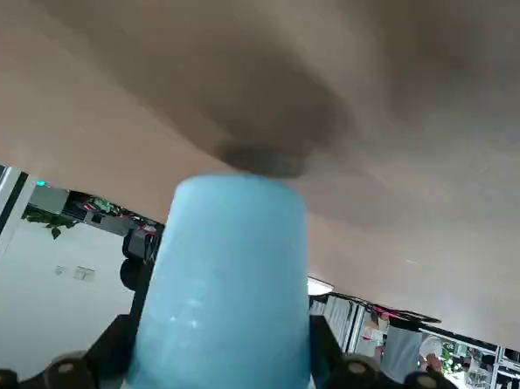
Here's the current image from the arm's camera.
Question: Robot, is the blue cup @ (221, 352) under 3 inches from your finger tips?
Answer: Yes

